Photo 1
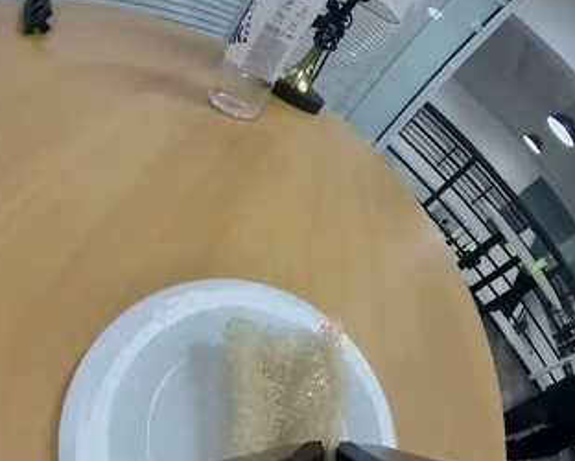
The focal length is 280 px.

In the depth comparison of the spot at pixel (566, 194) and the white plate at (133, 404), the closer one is the white plate at (133, 404).
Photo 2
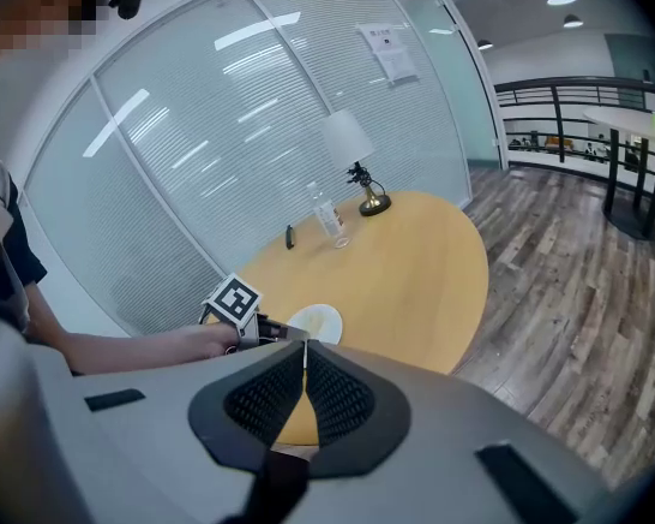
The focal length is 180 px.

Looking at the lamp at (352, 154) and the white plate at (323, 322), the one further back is the lamp.
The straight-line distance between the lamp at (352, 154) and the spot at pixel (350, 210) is 33.4 centimetres.
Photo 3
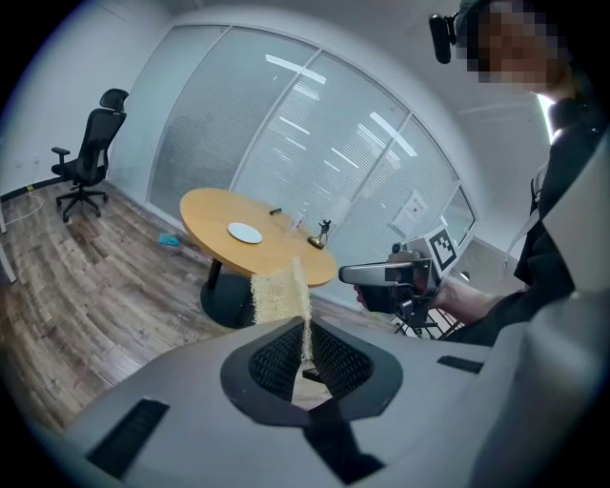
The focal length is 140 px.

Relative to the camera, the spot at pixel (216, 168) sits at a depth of 121.4 centimetres.
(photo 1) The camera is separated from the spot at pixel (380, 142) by 254.7 centimetres.
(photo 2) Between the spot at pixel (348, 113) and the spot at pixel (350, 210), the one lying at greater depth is the spot at pixel (350, 210).
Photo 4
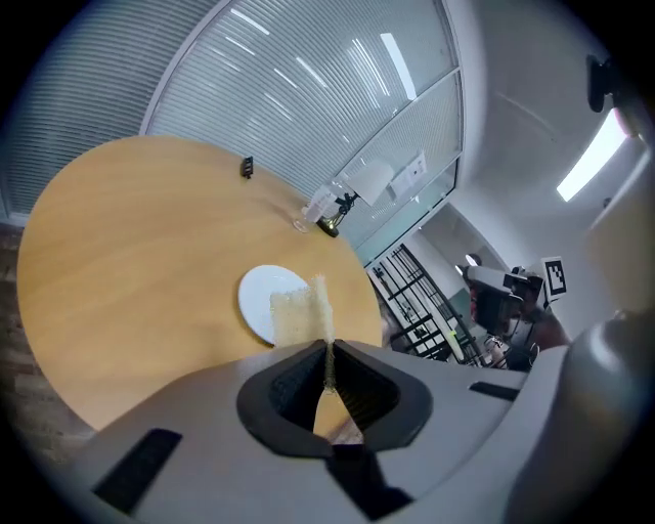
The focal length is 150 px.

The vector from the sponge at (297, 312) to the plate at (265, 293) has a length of 15.4 centimetres.
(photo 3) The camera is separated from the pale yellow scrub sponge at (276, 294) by 12.6 centimetres.
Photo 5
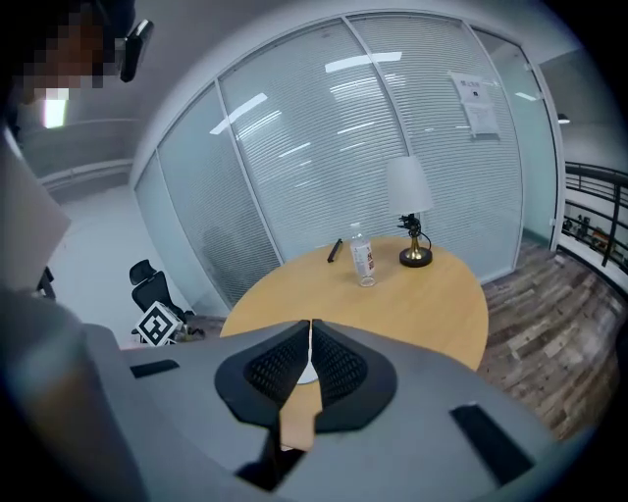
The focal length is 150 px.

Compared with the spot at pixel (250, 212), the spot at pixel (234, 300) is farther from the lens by 52.5 centimetres.
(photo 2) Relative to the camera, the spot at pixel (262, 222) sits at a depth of 104.6 centimetres.
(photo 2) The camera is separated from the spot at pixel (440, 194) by 141.0 centimetres.
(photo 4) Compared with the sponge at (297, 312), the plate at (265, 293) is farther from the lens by 13.0 centimetres.
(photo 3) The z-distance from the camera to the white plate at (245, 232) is 63.2 centimetres.
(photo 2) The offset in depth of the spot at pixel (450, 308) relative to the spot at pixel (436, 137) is -90.3 centimetres.
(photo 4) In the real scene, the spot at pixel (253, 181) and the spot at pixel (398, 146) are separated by 122.0 centimetres, point to point.
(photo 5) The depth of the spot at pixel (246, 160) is 100.9 centimetres.
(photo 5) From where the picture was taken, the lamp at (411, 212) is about 42.1 centimetres away.
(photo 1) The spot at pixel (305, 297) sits 18.9 centimetres from the camera.
